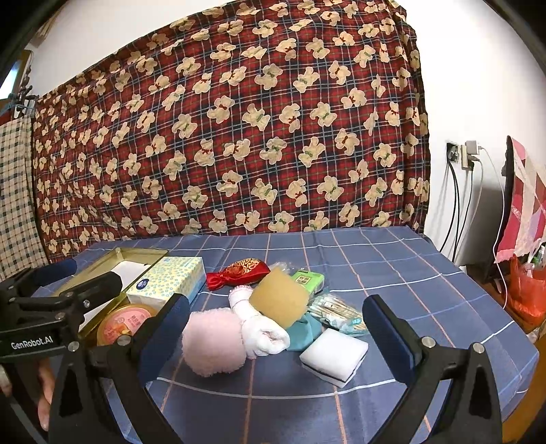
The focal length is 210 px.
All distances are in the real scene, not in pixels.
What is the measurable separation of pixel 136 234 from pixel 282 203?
20.04 inches

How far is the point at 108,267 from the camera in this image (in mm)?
401

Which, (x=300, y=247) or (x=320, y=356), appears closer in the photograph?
(x=320, y=356)

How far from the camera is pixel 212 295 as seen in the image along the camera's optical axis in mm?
344

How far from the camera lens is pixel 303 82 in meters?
0.454

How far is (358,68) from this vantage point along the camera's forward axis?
1.393ft

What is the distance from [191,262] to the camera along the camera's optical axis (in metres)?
0.348

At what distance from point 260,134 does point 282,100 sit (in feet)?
0.376

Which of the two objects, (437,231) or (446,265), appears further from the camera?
(437,231)

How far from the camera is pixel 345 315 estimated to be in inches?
9.95

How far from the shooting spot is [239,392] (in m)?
0.175

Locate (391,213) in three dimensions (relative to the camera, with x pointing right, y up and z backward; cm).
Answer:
(36.7, 6.8, -59.0)

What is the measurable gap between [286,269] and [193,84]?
54.8 cm

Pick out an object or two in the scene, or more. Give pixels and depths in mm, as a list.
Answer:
- crinkly packet (338, 313): 259 mm
- sponge (280, 301): 244 mm
- mitt (213, 343): 190 mm
- teal cloth (305, 330): 241 mm
- white foam block (336, 355): 186 mm
- white cloth (263, 328): 215 mm

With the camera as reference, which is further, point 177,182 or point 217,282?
point 177,182

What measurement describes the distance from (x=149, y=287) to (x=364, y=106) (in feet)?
2.122

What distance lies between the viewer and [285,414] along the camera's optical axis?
15.0cm

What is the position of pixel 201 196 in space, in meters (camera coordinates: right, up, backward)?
(-0.211, 0.111, -0.566)
